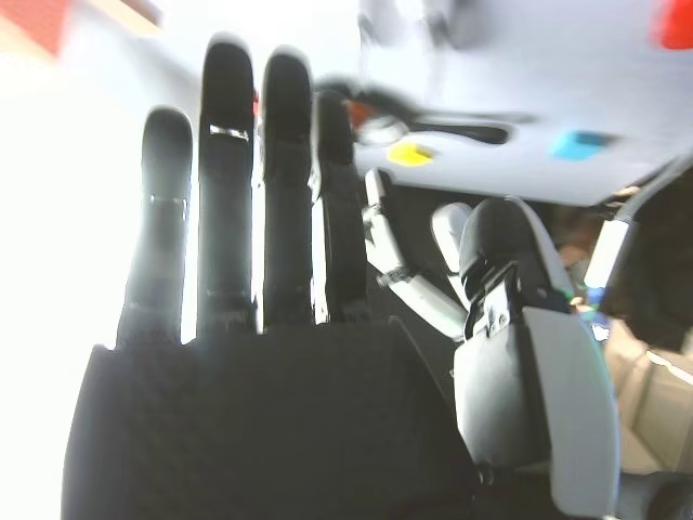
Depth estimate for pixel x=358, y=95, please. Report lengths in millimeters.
408 mm
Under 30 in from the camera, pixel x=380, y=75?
Yes
